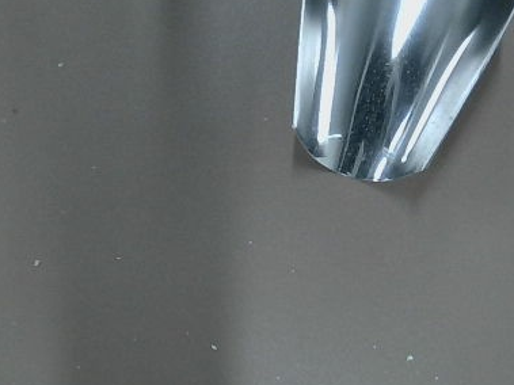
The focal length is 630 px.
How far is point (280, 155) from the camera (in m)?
0.323
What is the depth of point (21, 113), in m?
0.324
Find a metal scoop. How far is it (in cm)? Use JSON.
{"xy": [411, 48], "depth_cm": 29.0}
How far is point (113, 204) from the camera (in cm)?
32.6
